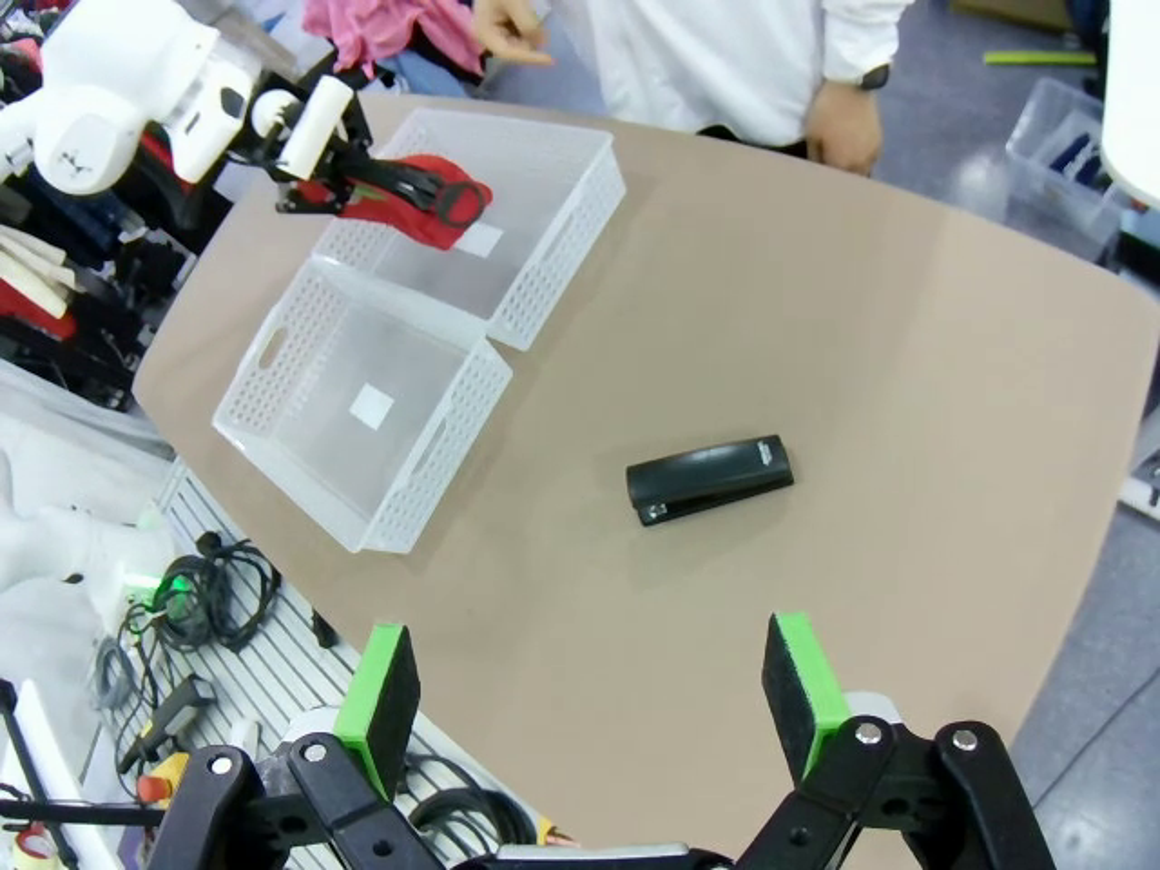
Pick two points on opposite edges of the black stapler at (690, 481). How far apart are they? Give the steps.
Physical size ≈ 11.2 cm
Edge pixels: (631, 498), (785, 455)
Size in the image = sqrt((785 - 631)^2 + (498 - 455)^2) = 160 px
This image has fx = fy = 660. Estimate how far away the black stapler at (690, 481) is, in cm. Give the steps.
Distance = focal length * physical size / size in the image = 660 * 11.2 / 160 = 46.2 cm
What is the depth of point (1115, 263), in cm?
81.6
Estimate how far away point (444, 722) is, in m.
0.51
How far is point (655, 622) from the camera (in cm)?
47.3
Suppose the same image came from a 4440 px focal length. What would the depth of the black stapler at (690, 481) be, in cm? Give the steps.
Distance = focal length * physical size / size in the image = 4440 * 11.2 / 160 = 310.8 cm
